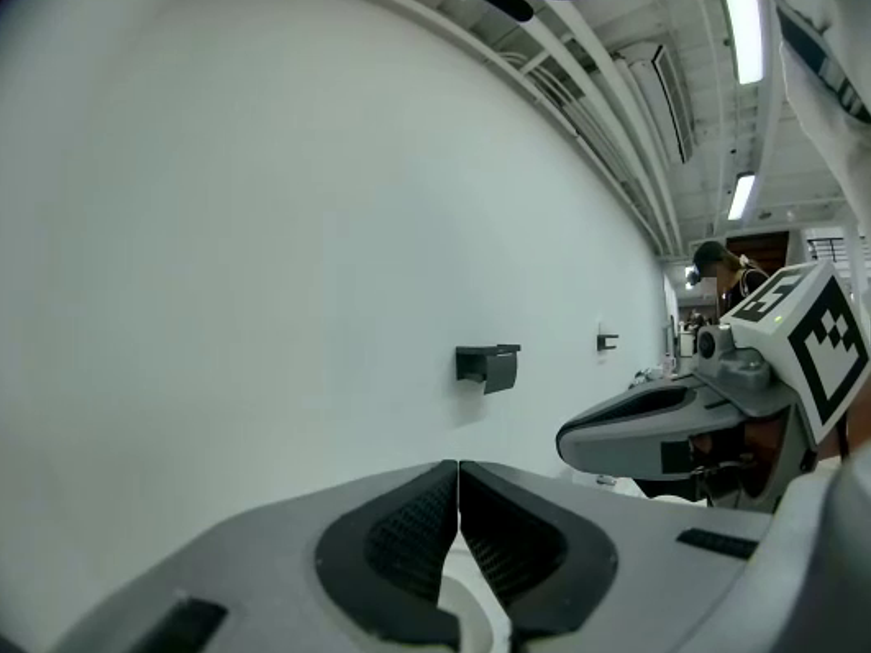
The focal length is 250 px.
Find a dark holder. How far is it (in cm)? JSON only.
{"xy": [487, 363], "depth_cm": 64.3}
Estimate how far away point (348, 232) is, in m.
0.520
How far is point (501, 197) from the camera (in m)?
0.859
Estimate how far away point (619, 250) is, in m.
1.875
